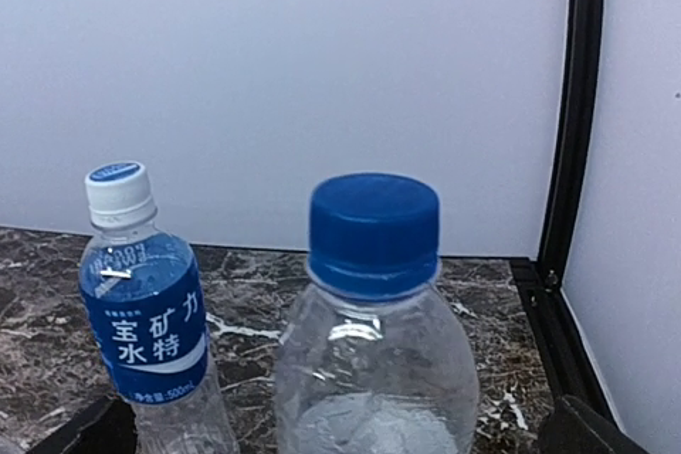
1. If the photo were a map with north at the top, would the bottle at [142, 295] be south of the white cap at [119, 197]?
Yes
2. Suppose two copies of the white cap at [119, 197] slid sideways at the same speed in opposite directions. Which way, right or left, is the one that exits the photo first going?
Left
3. If the white cap at [119, 197] and the blue cap at [375, 222] traded places in a tray, with the blue cap at [375, 222] moving to where the white cap at [119, 197] is, which way in the image would the blue cap at [375, 222] move, right or left?
Left
4. The bottle at [142, 295] is not as close as the blue cap at [375, 222] to which side edge of the photo, left or right?
Right
5. Is `depth(the blue cap at [375, 222]) - depth(the white cap at [119, 197])` positive or negative?
Negative
6. If this picture were rotated 90 degrees counterclockwise, which of the bottle at [142, 295] or the white cap at [119, 197] would be further left?
The white cap
